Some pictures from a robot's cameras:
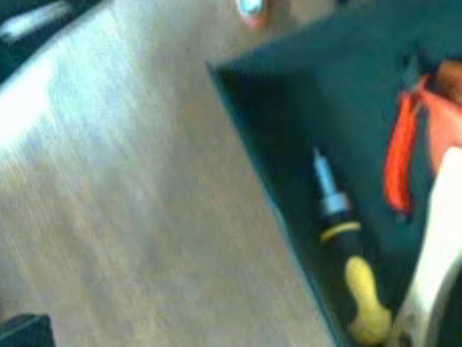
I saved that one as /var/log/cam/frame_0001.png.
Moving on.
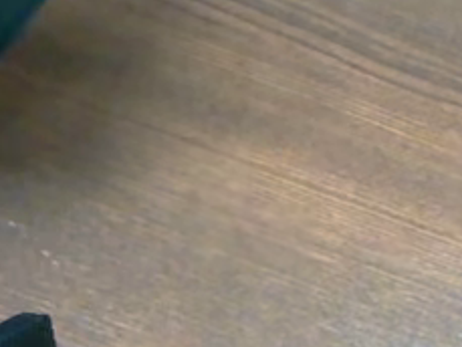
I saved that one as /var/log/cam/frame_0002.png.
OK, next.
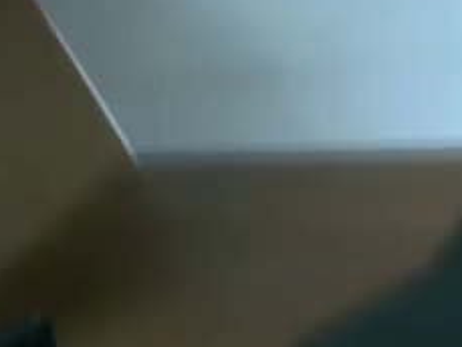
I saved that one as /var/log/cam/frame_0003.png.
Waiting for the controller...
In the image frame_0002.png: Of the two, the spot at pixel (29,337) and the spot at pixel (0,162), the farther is the spot at pixel (0,162).
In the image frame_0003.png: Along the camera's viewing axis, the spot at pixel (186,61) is 999 mm out.
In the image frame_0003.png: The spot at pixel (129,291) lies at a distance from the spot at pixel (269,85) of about 323 mm.
